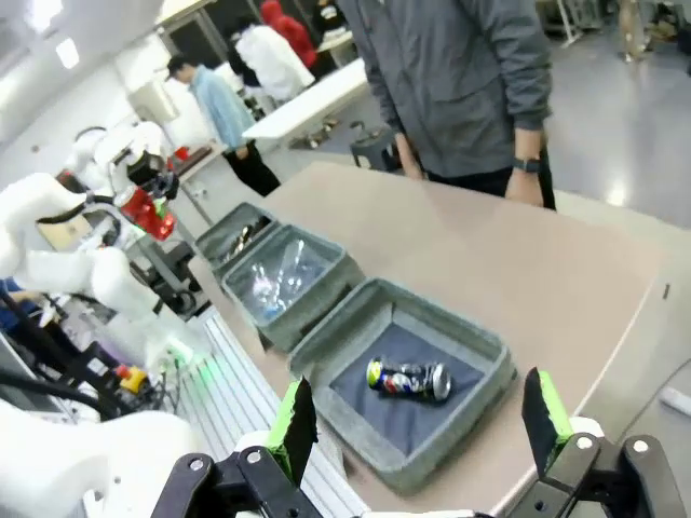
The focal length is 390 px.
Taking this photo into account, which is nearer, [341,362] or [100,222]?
[341,362]

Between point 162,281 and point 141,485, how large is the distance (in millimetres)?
2818

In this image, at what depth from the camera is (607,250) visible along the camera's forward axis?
53.9 cm

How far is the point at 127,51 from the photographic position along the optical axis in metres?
4.612

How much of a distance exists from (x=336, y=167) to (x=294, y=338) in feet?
2.346

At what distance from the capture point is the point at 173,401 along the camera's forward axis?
100.1 centimetres

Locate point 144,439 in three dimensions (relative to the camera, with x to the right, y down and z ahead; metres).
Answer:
(-0.206, 0.177, 0.354)

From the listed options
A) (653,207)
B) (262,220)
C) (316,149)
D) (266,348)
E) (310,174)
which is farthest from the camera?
(316,149)

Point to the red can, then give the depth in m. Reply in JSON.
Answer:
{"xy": [151, 213], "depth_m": 0.674}

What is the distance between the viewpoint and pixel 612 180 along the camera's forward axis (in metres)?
1.859

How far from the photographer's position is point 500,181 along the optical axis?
840mm

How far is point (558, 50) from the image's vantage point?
3.404 meters

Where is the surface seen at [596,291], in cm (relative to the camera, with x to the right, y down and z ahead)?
(38.3, 3.1, 50.3)

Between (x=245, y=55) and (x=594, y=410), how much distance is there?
4.091 meters

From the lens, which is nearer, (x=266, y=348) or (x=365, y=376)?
(x=365, y=376)

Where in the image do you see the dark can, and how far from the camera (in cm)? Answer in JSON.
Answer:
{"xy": [407, 379], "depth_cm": 51.4}

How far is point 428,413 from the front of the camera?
0.506 m

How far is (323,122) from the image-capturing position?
3.884 meters

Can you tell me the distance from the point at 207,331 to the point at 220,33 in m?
5.603
